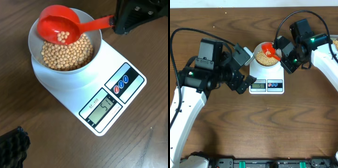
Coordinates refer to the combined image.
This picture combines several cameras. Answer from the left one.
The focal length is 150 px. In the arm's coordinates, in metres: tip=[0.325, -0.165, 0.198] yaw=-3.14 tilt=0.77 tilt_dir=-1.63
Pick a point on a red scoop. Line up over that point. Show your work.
Red scoop: at (58, 24)
Spot straight below the gripper: (91, 134)
Error right in the picture ≈ -0.060 m
Error up in the picture ≈ 0.169 m
Picture right, in the arm's axes = (cos(yaw), sin(yaw)) = (cos(-3.14), sin(-3.14)) = (-1.000, -0.002)
Picture up, in the arm's axes = (-sin(yaw), cos(yaw)) = (0.002, -1.000)
Move = error right × picture right + error up × picture up = -0.060 × (-1.000, -0.002) + 0.169 × (0.002, -1.000) = (0.060, -0.169) m
Goal = tip + move = (0.325, -0.165) + (0.060, -0.169) = (0.385, -0.334) m
Length of the move = √(0.060² + (-0.169)²) = 0.179 m
Already lined up (within 0.02 m)? 0.179 ≥ 0.02, so no
